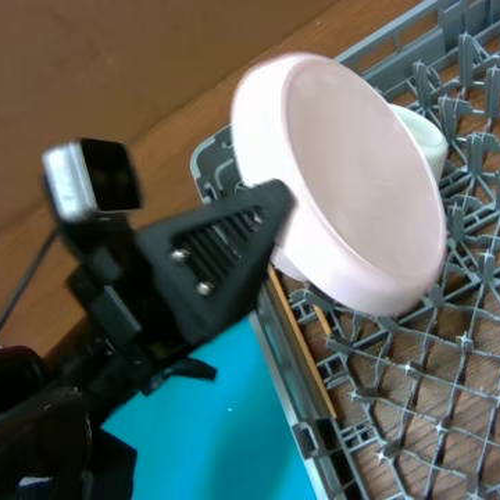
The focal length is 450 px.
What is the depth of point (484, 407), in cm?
42.0
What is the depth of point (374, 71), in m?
0.52
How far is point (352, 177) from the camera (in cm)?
26.3
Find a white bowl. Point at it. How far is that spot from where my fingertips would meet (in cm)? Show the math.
Where the fingertips would meet: at (299, 413), depth ≈ 9.5 cm
White bowl: at (324, 139), depth ≈ 25.5 cm
Forward = object depth - fingertip depth = 25.5 - 9.5 = 16.0 cm
Right of the fingertips ≈ 1.4 cm
Down from the fingertips ≈ -9.6 cm
Total distance = √(forward² + right² + down²) = √(16.0² + 1.4² + (-9.6)²) = 18.7 cm
